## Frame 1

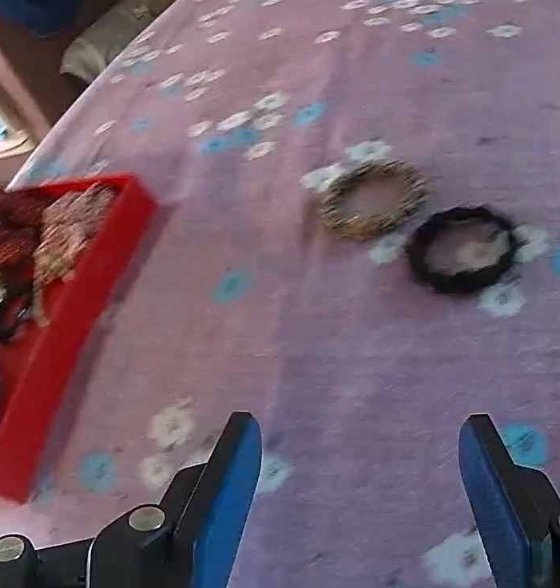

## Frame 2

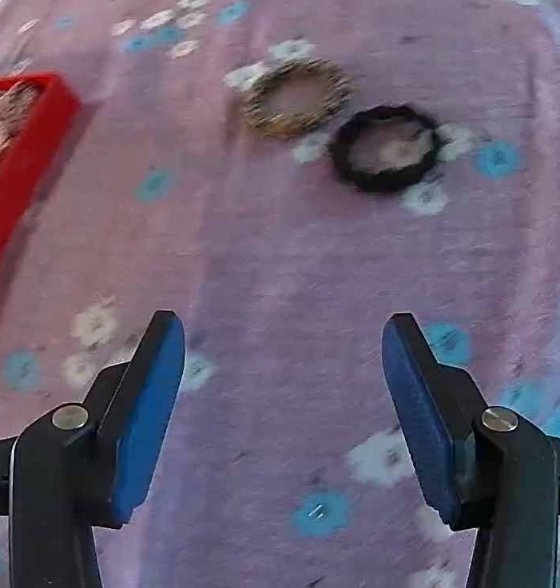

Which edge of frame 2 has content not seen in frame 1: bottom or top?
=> bottom
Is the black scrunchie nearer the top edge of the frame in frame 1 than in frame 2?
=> no
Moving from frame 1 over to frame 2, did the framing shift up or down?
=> down
